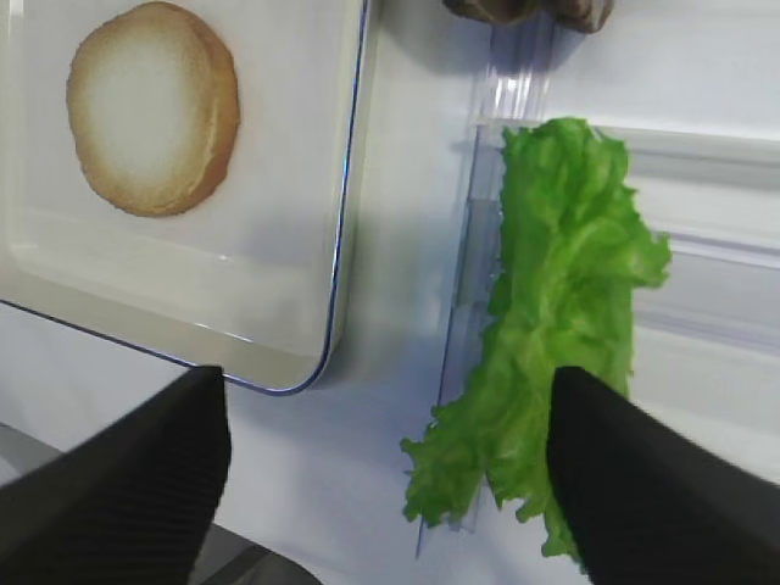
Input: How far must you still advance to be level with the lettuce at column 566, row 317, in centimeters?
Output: 2.8
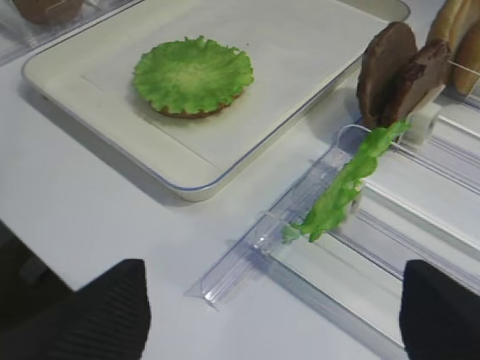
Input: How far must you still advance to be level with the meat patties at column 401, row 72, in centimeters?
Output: 23.5
